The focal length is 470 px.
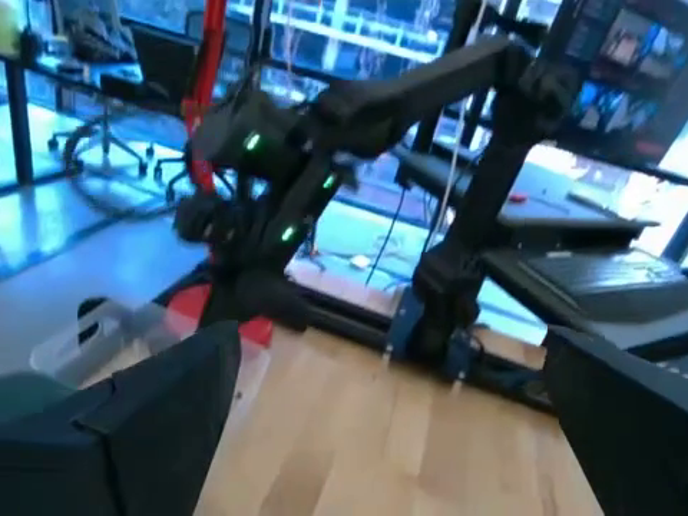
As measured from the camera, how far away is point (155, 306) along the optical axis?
59.4cm

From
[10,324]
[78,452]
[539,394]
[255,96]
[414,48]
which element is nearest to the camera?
[78,452]

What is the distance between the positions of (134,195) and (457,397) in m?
2.701

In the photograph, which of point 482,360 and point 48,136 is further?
point 48,136

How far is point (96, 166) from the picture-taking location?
10.051ft

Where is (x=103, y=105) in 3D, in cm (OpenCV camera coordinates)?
(-173.5, -110.3, 334.7)

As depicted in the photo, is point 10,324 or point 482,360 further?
point 10,324

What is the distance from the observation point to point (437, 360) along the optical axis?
2.188ft

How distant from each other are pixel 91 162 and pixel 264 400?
3.132m

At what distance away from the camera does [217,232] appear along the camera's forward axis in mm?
379

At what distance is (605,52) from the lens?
916mm

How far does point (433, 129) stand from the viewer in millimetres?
1179

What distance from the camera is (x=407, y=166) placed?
117.7cm

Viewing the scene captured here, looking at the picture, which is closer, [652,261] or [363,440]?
[363,440]

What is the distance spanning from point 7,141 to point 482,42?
3.289 m

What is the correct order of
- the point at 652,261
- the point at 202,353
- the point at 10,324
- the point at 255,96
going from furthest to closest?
the point at 10,324 > the point at 652,261 > the point at 255,96 > the point at 202,353

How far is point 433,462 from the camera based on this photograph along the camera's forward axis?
52.6 centimetres

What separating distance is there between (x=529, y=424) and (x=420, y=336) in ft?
0.610

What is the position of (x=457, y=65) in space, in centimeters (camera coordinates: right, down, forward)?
(11.4, -19.3, 46.5)

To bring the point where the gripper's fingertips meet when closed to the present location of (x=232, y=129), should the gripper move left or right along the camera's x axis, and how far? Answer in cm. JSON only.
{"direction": "left", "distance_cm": 9.4}

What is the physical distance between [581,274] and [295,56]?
2.995m

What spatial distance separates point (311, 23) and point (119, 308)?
10.532ft

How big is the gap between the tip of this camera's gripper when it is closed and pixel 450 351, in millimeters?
590

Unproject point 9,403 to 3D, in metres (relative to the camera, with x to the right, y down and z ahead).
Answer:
(-0.291, 0.127, 0.399)

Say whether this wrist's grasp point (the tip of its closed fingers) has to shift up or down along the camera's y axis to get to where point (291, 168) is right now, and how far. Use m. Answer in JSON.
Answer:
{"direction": "up", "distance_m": 0.095}

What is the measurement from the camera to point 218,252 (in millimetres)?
411

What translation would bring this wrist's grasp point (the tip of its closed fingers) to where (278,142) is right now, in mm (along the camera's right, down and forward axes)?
(-63, -112, 263)
